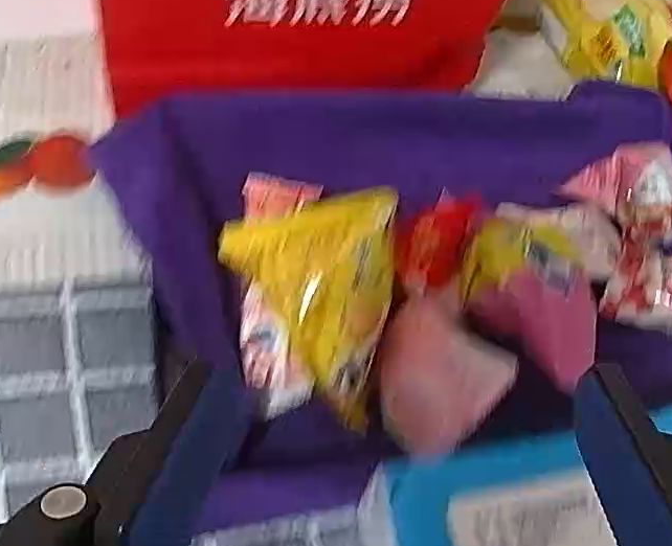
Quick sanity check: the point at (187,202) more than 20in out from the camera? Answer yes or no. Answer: No.
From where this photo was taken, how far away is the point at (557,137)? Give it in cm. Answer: About 37.5cm.
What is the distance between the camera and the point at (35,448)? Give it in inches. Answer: About 9.8in.
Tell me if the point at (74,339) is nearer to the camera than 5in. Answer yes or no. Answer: No.
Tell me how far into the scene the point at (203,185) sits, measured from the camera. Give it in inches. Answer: About 12.7in.
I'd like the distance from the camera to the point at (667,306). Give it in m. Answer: About 0.307m.
